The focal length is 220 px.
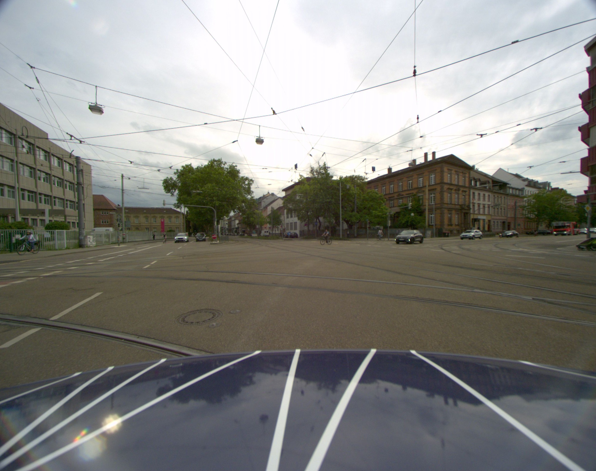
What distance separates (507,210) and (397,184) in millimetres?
33826

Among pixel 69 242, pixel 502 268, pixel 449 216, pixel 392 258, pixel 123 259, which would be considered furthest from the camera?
pixel 449 216

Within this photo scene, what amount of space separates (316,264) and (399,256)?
18.3 feet

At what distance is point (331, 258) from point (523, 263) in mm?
8425

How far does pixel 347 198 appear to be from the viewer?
163 feet

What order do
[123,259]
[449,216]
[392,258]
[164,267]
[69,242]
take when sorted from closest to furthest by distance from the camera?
[164,267] < [392,258] < [123,259] < [69,242] < [449,216]

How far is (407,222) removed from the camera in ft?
162

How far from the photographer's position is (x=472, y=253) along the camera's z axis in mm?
13439

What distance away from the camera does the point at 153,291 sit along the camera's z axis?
633 cm

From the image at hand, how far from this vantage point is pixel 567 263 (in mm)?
9414

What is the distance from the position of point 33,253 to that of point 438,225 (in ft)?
179

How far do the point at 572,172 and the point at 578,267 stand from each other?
32.7 m

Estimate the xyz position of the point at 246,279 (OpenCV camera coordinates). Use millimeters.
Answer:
(-1788, 1525, 7774)

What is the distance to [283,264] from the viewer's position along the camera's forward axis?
10.9m

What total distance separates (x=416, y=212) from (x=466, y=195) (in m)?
12.4

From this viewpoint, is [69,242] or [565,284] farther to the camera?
[69,242]

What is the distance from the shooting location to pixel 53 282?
24.8 ft

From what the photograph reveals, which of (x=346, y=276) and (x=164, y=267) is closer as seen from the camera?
(x=346, y=276)

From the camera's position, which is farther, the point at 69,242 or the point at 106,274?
the point at 69,242

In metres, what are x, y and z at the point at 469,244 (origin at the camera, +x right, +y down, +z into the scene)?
(16.69, 0.86, 21.74)

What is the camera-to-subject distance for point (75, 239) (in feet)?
79.8

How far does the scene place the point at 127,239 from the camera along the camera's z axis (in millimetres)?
39725

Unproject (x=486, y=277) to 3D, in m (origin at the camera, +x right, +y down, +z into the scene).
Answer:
(6.03, 1.33, 7.13)
